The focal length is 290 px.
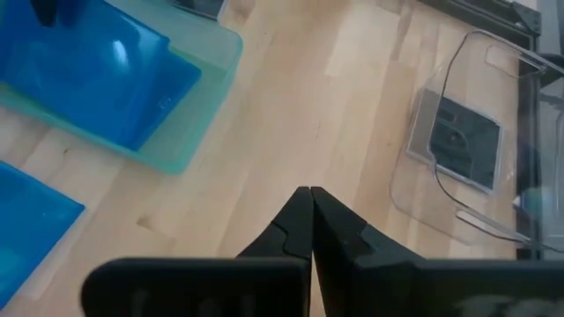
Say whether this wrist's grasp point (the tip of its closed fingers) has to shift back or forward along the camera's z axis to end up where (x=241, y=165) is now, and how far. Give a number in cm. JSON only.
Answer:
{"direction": "forward", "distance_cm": 25.1}

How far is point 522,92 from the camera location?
0.495 meters

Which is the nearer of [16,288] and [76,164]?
[16,288]

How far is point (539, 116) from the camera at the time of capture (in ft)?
1.534

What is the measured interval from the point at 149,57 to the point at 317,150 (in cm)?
23.5

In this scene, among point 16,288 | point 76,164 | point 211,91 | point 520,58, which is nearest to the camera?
point 16,288

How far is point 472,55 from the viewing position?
507 mm

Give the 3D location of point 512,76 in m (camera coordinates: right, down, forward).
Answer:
(0.415, -0.145, 0.509)

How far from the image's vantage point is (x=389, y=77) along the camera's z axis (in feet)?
1.488

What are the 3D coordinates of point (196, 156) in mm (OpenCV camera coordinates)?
(-104, -1, 353)

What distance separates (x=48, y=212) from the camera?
29.5 cm

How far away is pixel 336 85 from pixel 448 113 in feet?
0.614

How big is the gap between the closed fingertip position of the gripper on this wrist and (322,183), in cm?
26.7

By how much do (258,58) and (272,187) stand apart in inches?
7.65

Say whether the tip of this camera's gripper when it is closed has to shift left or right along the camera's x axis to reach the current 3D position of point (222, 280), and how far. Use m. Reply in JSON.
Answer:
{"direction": "left", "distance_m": 0.018}

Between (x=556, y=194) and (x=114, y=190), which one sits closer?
(x=114, y=190)

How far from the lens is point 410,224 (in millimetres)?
376

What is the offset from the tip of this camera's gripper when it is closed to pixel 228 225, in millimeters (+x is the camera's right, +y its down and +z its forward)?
(-71, 61, 223)

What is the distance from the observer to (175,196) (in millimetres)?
332

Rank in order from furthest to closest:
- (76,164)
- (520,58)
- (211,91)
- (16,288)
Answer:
(520,58), (211,91), (76,164), (16,288)

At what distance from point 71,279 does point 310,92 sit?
0.358 metres

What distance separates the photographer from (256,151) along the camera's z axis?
0.369 m

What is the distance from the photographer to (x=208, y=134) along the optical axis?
1.200ft

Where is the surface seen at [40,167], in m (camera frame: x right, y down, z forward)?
(-0.267, 0.012, 0.315)

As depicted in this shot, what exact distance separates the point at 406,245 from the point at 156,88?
37.3 centimetres

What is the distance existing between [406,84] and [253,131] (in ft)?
0.864
